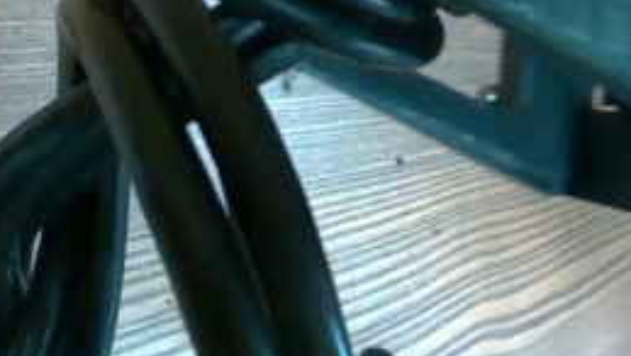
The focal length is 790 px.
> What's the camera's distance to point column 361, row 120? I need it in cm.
Around 37.0 centimeters.
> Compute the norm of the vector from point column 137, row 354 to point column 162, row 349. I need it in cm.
That's roughly 1.1 centimeters.
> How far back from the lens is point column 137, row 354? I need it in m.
0.297 meters from the camera.
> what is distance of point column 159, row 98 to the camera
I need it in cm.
The camera is 7.2 centimeters from point column 159, row 98.
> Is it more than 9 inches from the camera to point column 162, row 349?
Yes.
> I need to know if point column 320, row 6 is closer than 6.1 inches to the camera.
Yes.
